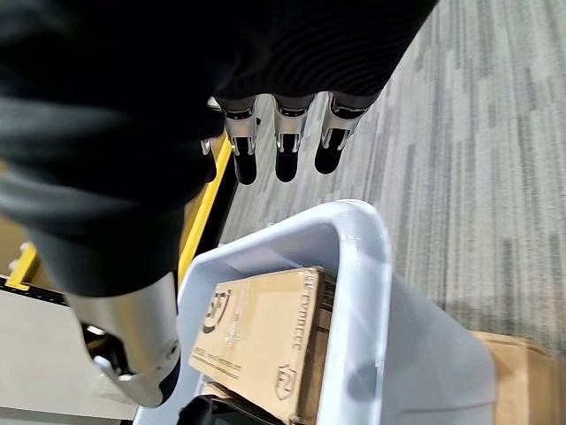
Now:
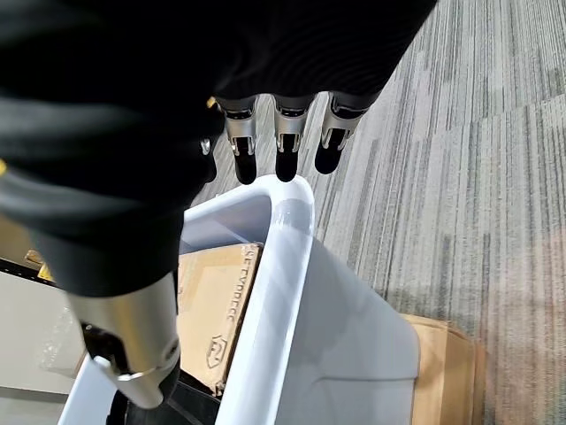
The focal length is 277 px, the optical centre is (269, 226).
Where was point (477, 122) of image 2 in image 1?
[524, 116]
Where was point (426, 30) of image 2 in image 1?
[452, 28]
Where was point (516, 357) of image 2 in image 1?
out of view
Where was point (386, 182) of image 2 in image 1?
[428, 188]
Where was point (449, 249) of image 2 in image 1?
[511, 254]
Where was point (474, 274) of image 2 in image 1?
[544, 280]
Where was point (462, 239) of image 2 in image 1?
[525, 242]
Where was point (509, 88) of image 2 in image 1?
[557, 77]
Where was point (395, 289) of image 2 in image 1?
[454, 302]
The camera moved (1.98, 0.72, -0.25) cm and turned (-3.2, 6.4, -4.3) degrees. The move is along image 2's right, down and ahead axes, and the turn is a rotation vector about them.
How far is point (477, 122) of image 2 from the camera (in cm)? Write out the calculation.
Match in image 1: (524, 116)
Lens distortion: small
Corrected for the turn = (524, 116) rotated by (3.2, -6.4, 4.3) degrees = (484, 126)
Parallax in x = 484 - 477 = 7 px, too small to triangulate
Depth by eye ≈ 68.0 cm
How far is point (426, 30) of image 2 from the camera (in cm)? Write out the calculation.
Match in image 1: (452, 28)
Lens distortion: small
Corrected for the turn = (452, 28) rotated by (3.2, -6.4, 4.3) degrees = (431, 31)
Parallax in x = 431 - 426 = 5 px, too small to triangulate
Depth by eye ≈ 95.0 cm
